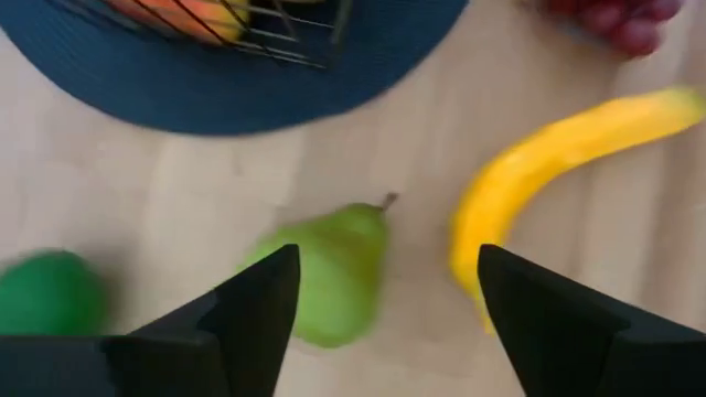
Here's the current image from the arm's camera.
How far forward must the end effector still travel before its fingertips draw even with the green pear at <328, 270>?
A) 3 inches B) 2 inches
B
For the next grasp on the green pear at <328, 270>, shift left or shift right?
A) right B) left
B
